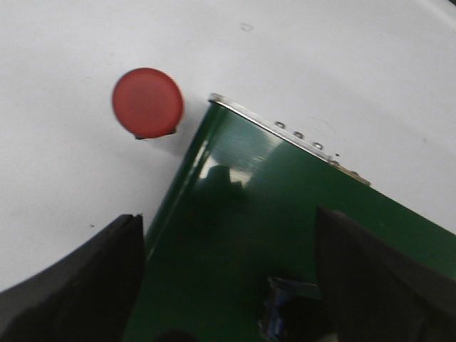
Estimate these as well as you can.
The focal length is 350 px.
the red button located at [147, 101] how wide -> Approx. 4 cm
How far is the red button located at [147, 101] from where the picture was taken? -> Approx. 19 cm
